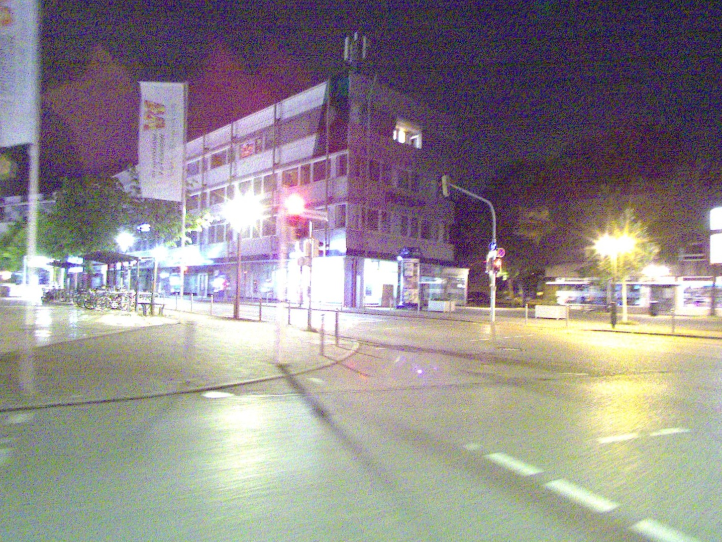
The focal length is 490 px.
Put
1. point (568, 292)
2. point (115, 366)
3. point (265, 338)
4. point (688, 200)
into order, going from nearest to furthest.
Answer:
1. point (115, 366)
2. point (265, 338)
3. point (688, 200)
4. point (568, 292)

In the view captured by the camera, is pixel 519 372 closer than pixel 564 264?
Yes

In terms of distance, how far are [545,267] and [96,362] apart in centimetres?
4828

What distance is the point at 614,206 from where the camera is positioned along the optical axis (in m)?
39.9

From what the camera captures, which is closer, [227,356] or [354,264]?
[227,356]

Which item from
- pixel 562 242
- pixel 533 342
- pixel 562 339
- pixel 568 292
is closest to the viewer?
pixel 533 342

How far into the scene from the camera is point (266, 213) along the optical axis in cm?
4143

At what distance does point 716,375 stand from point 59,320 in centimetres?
1693

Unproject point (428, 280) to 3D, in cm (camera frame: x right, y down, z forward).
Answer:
(591, 79, 4485)

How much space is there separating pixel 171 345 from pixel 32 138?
4913 mm

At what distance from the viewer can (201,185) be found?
48.3 metres

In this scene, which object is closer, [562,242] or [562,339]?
[562,339]

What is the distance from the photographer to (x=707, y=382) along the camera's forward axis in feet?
29.2

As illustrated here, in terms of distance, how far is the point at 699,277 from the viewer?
43.2 metres

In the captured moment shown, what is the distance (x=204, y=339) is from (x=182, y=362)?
3188 mm

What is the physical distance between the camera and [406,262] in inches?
1345

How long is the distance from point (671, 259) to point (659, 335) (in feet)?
97.2

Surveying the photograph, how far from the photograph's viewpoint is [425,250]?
41.5m

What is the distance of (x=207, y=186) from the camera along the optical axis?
1913 inches

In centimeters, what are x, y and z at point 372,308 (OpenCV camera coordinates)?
(61, 218, 3020)

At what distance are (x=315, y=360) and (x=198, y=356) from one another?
2.33 m

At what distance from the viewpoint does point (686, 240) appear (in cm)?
4337

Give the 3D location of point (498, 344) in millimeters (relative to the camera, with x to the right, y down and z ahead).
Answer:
(3856, 2001, 14280)
